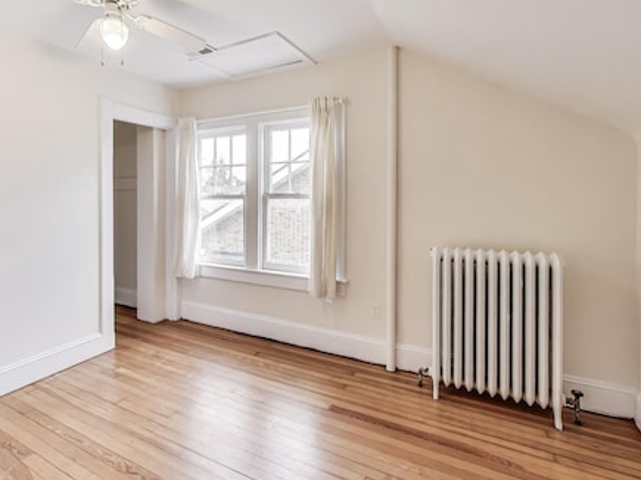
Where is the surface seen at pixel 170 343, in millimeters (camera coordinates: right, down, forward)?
(-1362, 918, 3270)

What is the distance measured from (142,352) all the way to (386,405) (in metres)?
2.01

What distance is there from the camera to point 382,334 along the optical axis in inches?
117

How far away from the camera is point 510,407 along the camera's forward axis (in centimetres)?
247

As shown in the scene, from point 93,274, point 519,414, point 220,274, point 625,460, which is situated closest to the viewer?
point 625,460

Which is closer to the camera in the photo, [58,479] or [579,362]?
[58,479]

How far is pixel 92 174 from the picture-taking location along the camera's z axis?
2.82 meters

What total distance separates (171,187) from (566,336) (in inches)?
137

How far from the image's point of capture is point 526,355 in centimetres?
232

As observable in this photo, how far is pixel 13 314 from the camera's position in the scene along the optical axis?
2385 millimetres

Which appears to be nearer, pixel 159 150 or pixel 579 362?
pixel 579 362

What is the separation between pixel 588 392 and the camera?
2.43 metres

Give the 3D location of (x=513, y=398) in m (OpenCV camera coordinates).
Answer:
(1.15, 0.94, 2.42)

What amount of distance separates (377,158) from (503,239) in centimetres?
102

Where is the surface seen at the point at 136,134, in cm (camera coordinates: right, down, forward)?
(-216, -124, 408)

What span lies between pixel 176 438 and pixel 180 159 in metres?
2.52

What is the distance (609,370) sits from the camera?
2.39 m

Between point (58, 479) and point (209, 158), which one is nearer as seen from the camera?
point (58, 479)

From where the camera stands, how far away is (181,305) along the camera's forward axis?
152 inches

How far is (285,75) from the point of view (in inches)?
124

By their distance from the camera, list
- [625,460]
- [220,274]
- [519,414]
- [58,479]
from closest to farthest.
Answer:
[58,479] < [625,460] < [519,414] < [220,274]

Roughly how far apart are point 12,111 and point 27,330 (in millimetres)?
1514

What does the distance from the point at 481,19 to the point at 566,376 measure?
6.97 feet
